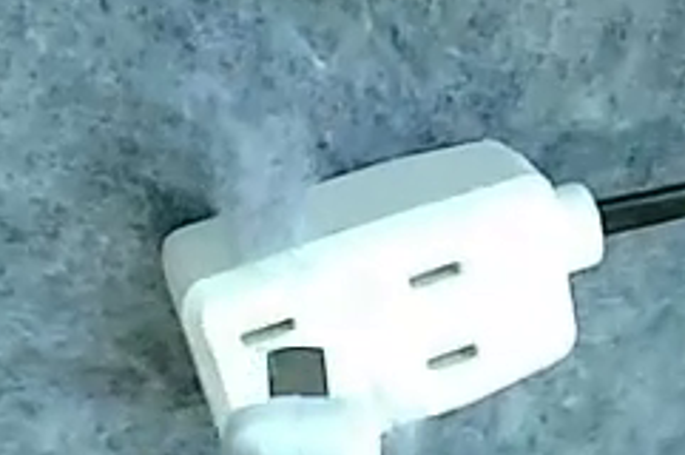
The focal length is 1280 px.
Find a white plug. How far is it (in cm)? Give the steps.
Position in the image: (424, 268)
Endpoints: (195, 358), (601, 227)
Apparent size = sqrt((601 - 195)**2 + (358 - 227)**2) = 427 px
Physical size ~ 5.7 cm
Depth = focal length * physical size / apparent size = 1280 * 5.7 / 427 = 17.1 cm
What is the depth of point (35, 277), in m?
0.17
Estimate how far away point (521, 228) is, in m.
0.16
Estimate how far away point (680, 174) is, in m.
0.19
